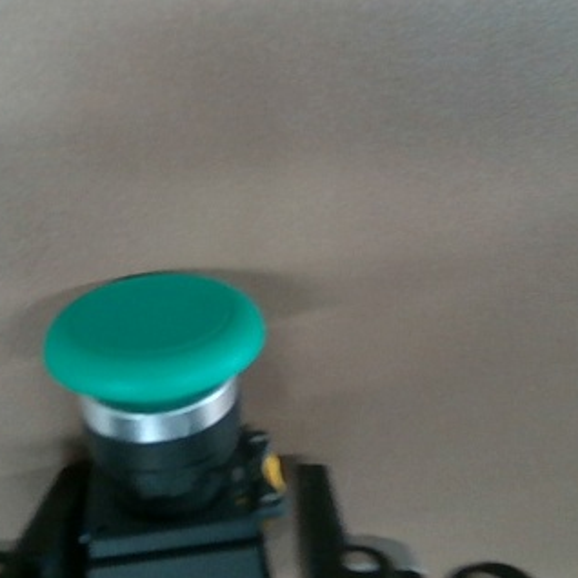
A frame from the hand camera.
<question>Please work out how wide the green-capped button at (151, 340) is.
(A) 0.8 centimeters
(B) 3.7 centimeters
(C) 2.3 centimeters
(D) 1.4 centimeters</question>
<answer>B</answer>
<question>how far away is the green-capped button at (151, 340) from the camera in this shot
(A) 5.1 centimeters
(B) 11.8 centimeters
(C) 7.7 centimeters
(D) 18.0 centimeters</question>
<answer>B</answer>
